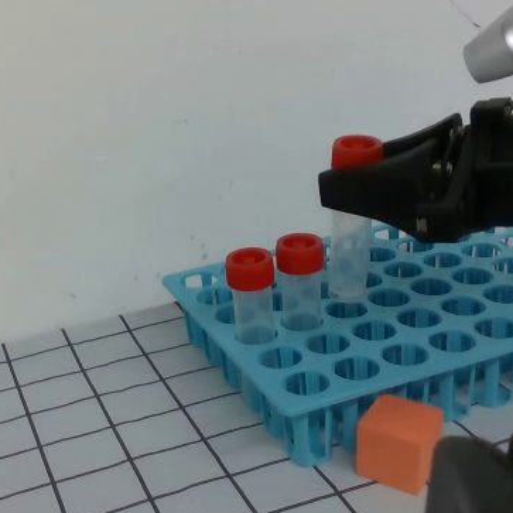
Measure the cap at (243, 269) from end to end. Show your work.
Real size ~ 2.8 cm
Opposite edges: (226, 269), (273, 269)
Apparent size = 273 - 226 = 47 px
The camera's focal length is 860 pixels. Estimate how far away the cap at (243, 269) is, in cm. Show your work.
Distance = focal length * real size / apparent size = 860 * 2.8 / 47 = 51.2 cm
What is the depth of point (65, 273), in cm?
67.8
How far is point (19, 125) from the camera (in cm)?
62.0
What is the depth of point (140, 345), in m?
0.656
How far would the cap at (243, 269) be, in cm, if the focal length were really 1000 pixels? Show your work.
Distance = focal length * real size / apparent size = 1000 * 2.8 / 47 = 59.6 cm
